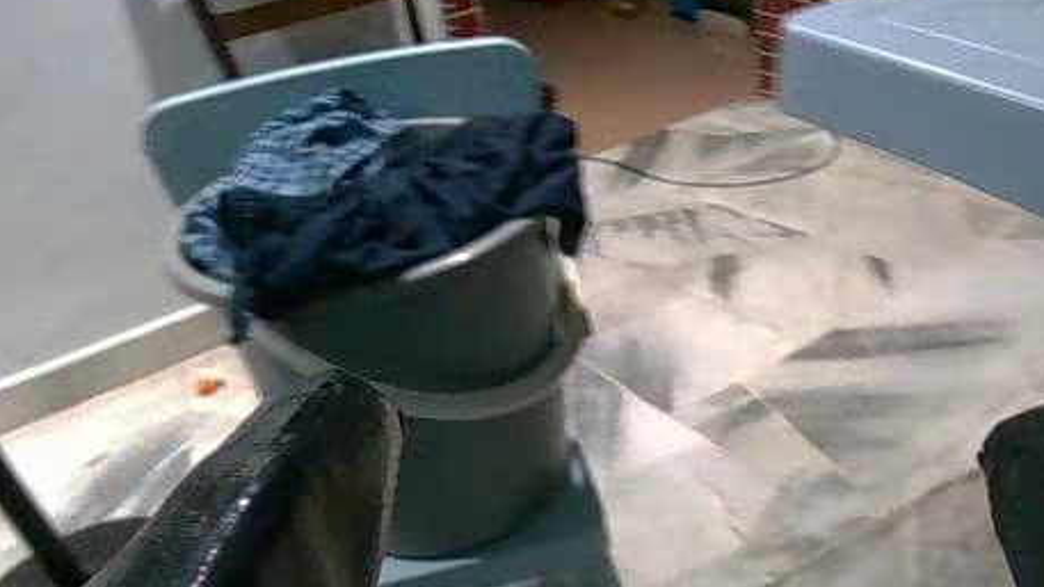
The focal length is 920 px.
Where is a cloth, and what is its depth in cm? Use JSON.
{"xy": [323, 142], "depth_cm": 78.8}
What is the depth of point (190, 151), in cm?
86.3
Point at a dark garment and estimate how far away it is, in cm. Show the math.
Pixel: (439, 193)
Endpoints: (233, 254), (577, 170)
Apparent span = √((577 − 233)² + (254 − 170)²) = 354 px
Real span ≈ 26.3 cm
Depth = focal length × real span / apparent span = 920 × 26.3 / 354 = 68.4 cm
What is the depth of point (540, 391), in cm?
75.0
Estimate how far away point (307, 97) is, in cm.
86.5
